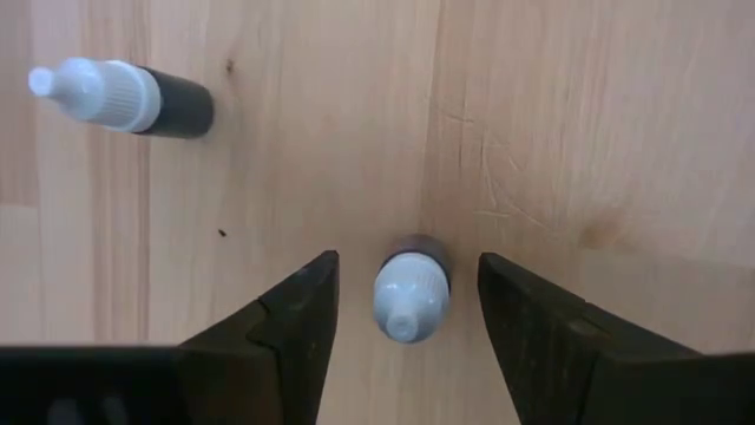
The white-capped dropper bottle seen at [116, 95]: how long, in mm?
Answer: 48 mm.
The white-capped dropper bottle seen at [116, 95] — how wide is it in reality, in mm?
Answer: 17 mm.
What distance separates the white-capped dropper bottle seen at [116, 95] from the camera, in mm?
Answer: 89 mm.
